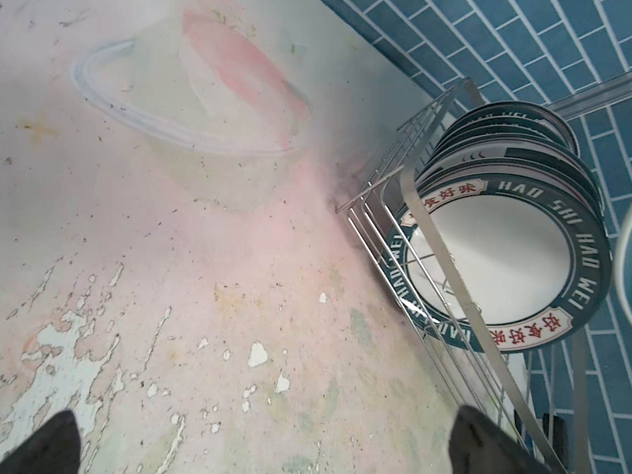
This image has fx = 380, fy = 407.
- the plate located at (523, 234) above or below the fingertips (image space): above
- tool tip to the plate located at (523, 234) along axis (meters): 0.243
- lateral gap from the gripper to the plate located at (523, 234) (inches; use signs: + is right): 9.8
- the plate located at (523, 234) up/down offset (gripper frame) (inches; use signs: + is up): -3.7
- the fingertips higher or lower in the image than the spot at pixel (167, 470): higher
